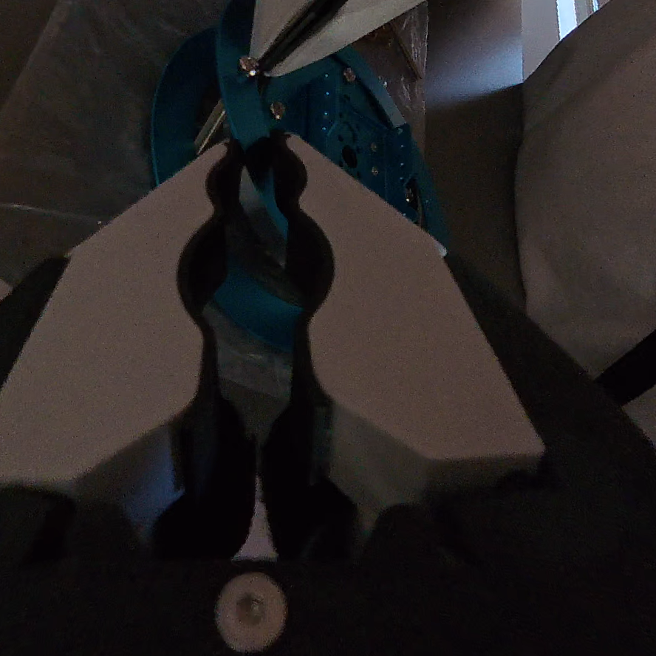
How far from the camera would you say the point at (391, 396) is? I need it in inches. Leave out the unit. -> 3
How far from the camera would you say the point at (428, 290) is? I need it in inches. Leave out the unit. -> 4
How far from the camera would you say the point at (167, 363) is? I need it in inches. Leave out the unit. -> 3
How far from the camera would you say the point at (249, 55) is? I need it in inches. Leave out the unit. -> 6
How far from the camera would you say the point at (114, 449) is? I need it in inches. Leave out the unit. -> 3
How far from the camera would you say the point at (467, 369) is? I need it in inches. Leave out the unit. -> 3
